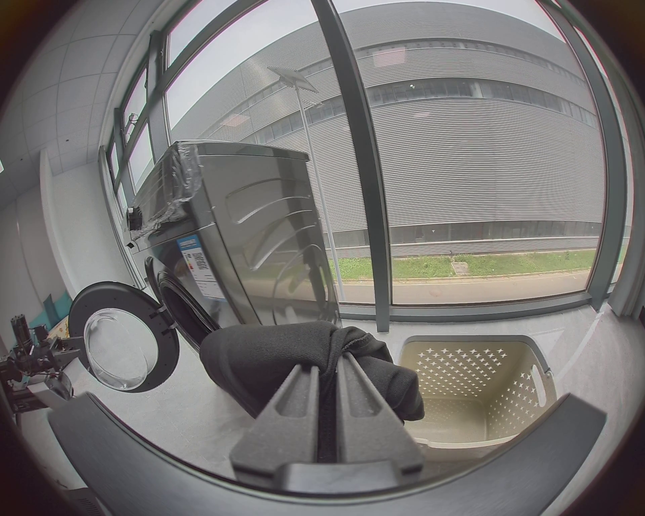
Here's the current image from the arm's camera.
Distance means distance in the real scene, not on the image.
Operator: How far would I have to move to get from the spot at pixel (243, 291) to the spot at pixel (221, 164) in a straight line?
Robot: They're about 19.8 centimeters apart.
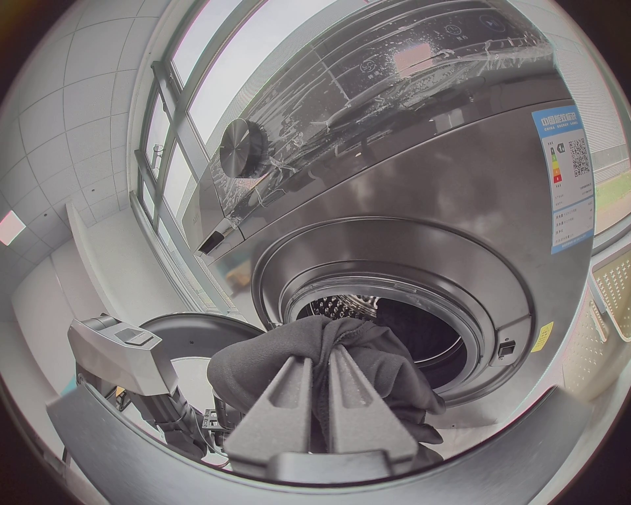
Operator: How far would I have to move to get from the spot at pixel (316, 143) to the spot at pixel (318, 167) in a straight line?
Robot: They're about 1.9 centimeters apart.
